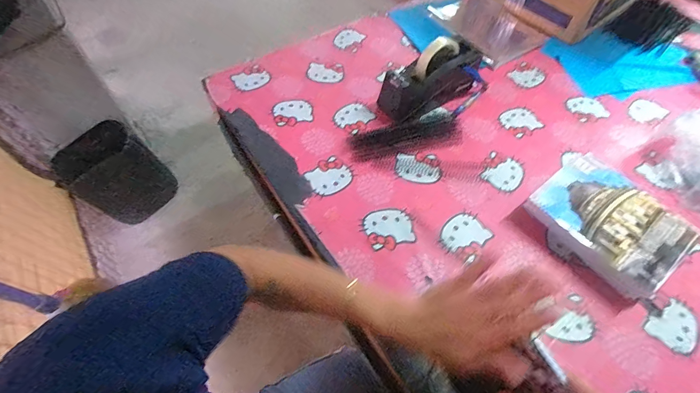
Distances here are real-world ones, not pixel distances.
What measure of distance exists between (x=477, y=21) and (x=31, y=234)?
55.90 inches

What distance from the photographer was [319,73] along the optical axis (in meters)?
0.80

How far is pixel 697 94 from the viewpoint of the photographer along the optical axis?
79.5 centimetres

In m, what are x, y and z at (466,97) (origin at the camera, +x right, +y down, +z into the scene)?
(0.245, -0.208, 0.753)

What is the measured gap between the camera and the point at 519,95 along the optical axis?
0.78 meters

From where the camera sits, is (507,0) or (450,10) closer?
(507,0)

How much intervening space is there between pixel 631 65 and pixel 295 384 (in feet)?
3.32

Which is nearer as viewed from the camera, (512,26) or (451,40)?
(451,40)

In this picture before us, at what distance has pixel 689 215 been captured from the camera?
2.033 feet

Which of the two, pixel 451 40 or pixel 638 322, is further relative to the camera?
pixel 451 40

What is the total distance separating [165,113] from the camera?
2.02 metres

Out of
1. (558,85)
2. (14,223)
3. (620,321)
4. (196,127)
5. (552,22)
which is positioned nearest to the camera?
(620,321)

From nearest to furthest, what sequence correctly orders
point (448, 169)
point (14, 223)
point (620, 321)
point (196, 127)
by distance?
1. point (620, 321)
2. point (448, 169)
3. point (14, 223)
4. point (196, 127)

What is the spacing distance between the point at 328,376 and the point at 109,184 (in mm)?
1342

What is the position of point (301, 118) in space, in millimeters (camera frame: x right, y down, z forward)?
(-97, -158, 722)

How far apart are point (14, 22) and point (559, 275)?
1526 mm

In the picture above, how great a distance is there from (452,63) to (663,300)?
51.1 centimetres

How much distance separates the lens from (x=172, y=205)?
1694 mm

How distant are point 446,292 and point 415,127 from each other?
399 mm

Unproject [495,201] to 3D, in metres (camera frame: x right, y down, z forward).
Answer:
(0.251, 0.009, 0.619)

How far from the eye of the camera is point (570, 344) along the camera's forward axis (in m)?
0.50

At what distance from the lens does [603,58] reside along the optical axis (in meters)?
0.85

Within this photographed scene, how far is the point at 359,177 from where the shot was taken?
64.4 cm
